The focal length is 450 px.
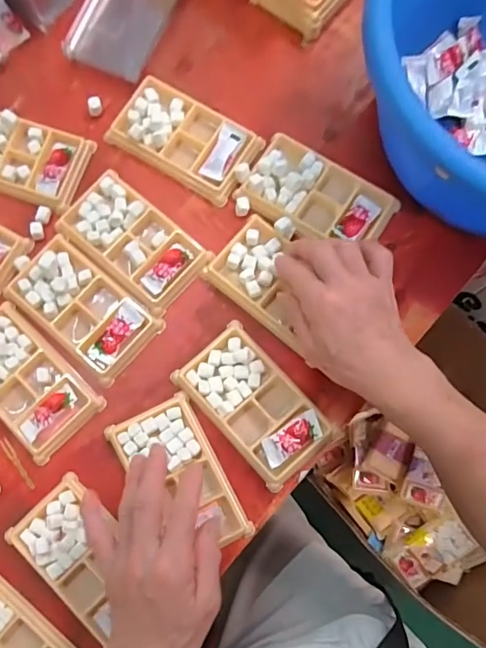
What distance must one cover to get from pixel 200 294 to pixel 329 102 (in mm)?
237

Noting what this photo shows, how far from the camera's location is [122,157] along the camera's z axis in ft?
1.58

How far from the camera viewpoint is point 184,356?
1.387 ft

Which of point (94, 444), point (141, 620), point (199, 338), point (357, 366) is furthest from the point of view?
point (199, 338)

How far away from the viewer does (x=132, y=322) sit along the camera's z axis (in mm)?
419

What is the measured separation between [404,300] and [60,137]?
367 mm

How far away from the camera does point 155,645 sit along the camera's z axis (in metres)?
0.26

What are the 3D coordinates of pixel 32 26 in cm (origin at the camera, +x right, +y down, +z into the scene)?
(-22.4, -30.3, 52.3)

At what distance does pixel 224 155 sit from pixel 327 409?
25.9cm

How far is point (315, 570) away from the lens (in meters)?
0.47

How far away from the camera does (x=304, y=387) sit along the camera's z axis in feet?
1.37

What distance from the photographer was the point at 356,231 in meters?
0.45

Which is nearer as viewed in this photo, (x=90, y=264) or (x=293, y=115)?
(x=90, y=264)

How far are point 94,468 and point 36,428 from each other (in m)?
0.06

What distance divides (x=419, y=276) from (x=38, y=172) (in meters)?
0.38

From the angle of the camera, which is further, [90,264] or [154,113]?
[154,113]

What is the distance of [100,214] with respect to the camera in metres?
0.45

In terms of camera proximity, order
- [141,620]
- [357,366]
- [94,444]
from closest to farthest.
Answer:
[141,620] < [357,366] < [94,444]

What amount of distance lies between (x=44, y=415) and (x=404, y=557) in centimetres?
66.3

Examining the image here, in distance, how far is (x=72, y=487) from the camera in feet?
1.19

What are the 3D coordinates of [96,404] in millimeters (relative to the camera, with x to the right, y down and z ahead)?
(-134, 75, 396)

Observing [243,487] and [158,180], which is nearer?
[243,487]

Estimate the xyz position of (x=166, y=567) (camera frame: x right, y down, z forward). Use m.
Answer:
(-0.050, 0.158, 0.267)
